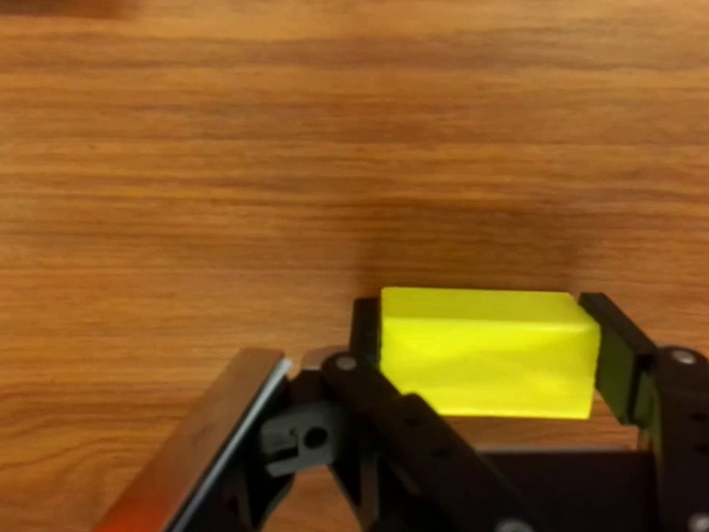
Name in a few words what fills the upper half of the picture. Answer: A brown wood-grain surface
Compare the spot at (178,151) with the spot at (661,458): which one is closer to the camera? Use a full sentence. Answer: Out of the spot at (178,151) and the spot at (661,458), closest to the camera is the spot at (661,458).
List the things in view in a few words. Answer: Yellow block, black gripper, wooden surface
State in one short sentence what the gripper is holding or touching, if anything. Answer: The gripper is holding a yellow block between its fingers.
